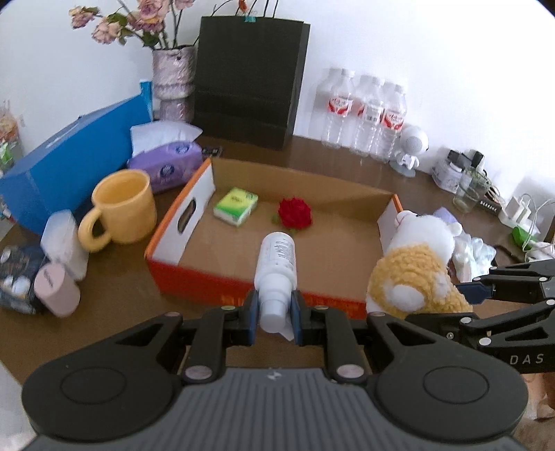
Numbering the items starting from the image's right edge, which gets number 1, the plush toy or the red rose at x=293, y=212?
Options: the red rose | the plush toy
the plush toy
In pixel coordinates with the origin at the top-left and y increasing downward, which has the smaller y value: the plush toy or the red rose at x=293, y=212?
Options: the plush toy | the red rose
the red rose
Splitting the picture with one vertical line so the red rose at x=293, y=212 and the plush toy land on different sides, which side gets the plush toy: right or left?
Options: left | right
right
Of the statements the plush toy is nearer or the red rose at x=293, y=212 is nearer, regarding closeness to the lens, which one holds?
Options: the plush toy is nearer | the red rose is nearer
the plush toy is nearer
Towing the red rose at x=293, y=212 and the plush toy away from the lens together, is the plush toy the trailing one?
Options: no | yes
yes
